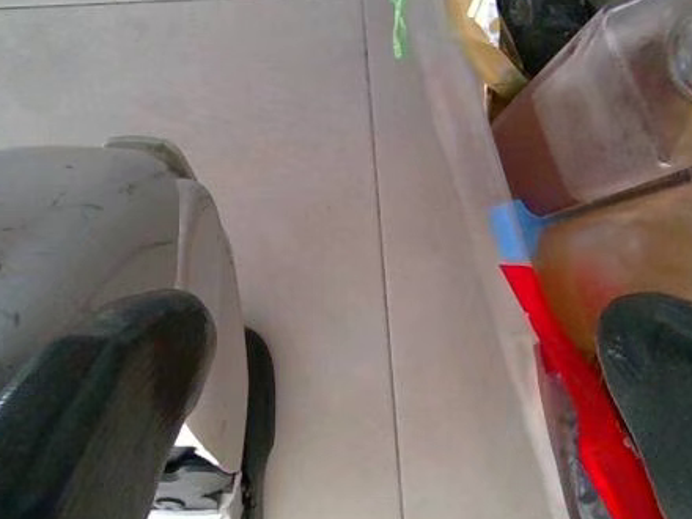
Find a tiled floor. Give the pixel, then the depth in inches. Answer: [310, 84], 25 inches
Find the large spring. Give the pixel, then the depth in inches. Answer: No large spring in this image.
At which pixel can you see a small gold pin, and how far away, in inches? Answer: Not in frame.
